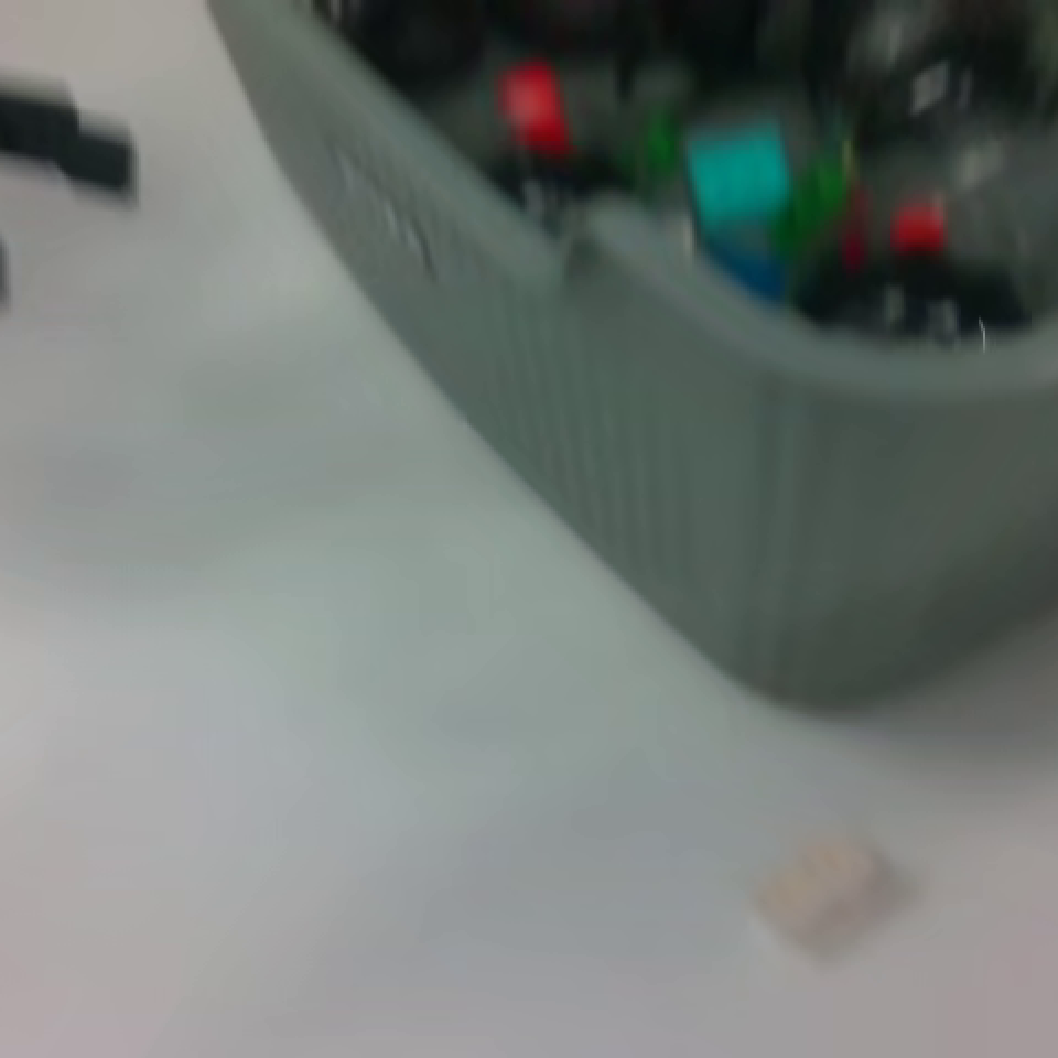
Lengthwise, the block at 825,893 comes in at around 37 millimetres.
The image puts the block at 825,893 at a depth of 371 millimetres.
